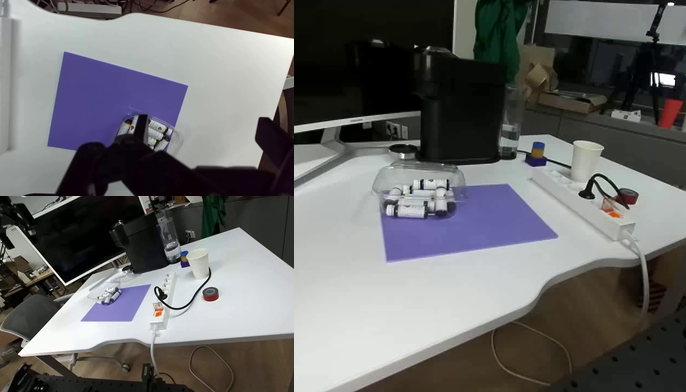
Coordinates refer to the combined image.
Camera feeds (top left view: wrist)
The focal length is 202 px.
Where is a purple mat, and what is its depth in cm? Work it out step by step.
Pixel: (104, 96)
Endpoints: (55, 98), (176, 121)
Size in the image = √((176 − 55)² + (121 − 98)²) = 123 px
Real size ≈ 32.6 cm
Distance from the camera = focal length × real size / size in the image = 202 × 32.6 / 123 = 53.5 cm
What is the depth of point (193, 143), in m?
0.634
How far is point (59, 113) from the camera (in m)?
0.516
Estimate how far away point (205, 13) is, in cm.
149.9
